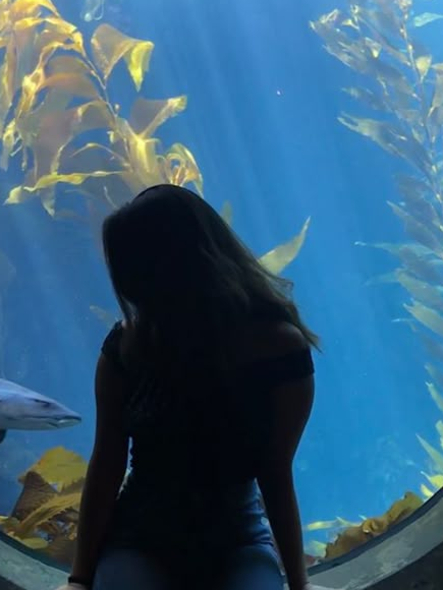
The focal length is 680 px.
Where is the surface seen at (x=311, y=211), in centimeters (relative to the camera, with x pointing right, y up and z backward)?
(320, 304, -2485)

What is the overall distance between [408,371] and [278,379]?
23.3 metres

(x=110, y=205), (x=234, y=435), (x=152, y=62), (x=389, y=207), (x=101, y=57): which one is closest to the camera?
(x=234, y=435)

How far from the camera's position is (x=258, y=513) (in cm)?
146

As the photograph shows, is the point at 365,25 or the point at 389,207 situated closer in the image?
the point at 365,25

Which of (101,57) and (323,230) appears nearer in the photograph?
(101,57)

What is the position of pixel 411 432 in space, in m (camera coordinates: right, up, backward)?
(6.25, -4.54, -23.28)

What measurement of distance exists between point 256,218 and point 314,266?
9.81 feet

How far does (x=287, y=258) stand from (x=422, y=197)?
353 inches

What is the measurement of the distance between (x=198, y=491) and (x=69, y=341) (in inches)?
616

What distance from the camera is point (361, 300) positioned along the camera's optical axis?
24.3 meters

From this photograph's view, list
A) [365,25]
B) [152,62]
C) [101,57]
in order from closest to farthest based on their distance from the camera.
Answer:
[101,57] → [365,25] → [152,62]

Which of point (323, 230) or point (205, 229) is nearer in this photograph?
point (205, 229)

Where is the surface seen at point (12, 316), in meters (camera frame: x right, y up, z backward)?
(-3.99, -0.42, -12.83)

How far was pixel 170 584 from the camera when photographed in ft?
4.34

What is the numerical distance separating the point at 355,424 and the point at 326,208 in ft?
25.0

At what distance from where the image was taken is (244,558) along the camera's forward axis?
137cm

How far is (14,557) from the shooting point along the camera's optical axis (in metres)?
1.72

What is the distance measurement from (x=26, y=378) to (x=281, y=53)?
524 inches

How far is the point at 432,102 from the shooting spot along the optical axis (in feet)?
38.0

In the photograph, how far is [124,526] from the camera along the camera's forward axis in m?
1.40

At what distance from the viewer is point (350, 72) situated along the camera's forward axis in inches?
805

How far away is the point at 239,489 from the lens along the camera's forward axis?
4.73 feet
